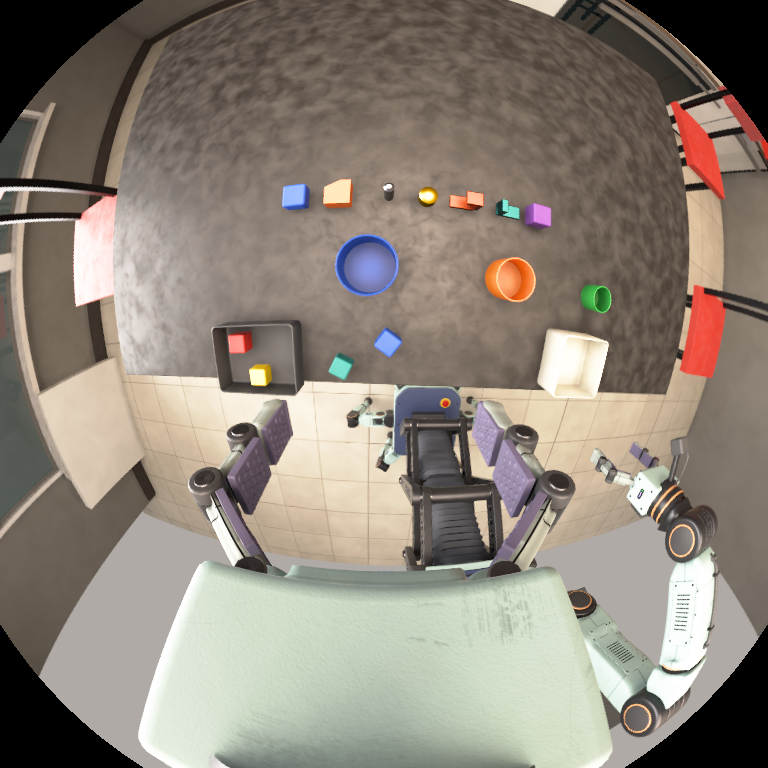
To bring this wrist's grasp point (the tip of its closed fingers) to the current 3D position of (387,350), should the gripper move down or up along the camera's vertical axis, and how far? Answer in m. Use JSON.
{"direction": "up", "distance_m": 0.080}

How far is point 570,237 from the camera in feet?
1.399

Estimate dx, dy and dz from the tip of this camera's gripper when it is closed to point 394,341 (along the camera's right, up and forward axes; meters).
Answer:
(0.020, 0.095, 0.344)

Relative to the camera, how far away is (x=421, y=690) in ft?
0.071

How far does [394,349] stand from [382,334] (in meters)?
0.035

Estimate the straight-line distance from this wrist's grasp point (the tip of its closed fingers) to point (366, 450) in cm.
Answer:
160.2

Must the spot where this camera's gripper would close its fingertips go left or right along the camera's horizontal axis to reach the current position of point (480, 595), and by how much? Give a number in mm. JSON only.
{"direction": "right", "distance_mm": 18}

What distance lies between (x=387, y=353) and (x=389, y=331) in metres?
0.040

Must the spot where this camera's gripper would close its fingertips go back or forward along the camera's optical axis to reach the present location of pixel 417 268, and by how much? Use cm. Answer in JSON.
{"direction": "forward", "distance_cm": 33.1}

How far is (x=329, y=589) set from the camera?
39mm

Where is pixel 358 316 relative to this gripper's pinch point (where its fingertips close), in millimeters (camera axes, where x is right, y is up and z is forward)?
(-47, 147, 365)

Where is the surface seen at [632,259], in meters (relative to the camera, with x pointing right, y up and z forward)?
(0.616, 0.309, 0.425)

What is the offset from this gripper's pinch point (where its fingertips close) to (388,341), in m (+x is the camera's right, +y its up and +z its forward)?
(0.009, 0.095, 0.344)

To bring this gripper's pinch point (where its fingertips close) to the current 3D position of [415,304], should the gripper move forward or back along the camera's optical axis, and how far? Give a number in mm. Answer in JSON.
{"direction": "forward", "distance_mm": 356}

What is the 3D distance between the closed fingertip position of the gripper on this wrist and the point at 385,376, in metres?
0.410

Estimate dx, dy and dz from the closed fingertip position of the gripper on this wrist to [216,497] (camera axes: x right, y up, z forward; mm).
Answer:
(-55, -18, -64)

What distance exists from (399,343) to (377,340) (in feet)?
0.131

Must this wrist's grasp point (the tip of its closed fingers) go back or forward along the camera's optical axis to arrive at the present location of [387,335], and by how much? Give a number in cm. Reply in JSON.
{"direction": "forward", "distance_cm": 34.0}

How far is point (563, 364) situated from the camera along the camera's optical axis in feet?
1.732

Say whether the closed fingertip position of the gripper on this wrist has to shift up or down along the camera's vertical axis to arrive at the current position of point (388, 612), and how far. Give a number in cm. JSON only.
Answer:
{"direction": "down", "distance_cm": 1.9}
